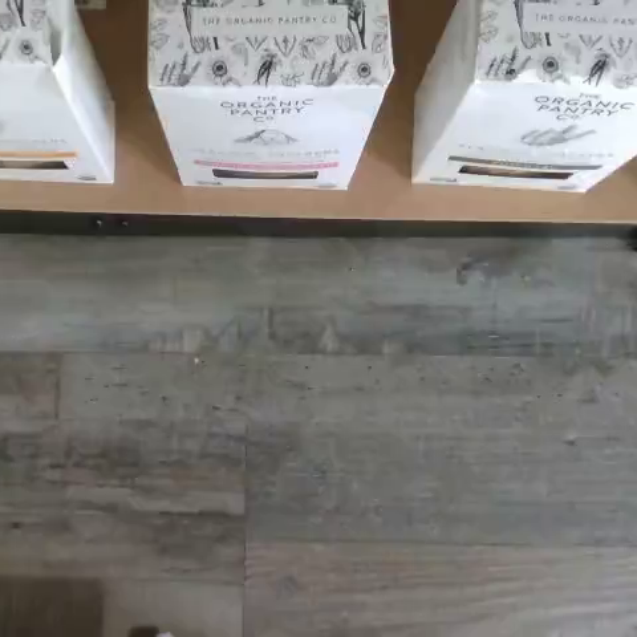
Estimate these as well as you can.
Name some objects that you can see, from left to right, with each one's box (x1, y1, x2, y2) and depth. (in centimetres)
- white cardboard box: [149, 0, 394, 190]; 40.4 cm
- white cardboard box: [413, 0, 637, 192]; 40.4 cm

